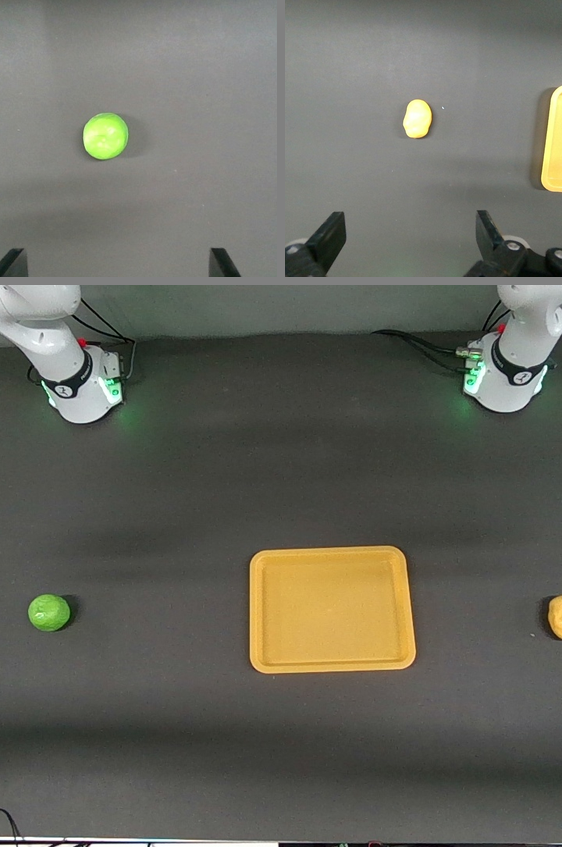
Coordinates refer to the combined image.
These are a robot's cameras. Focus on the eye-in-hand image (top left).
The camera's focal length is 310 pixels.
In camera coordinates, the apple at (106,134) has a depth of 48.9 centimetres.
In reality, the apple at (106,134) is 7.4 centimetres wide.
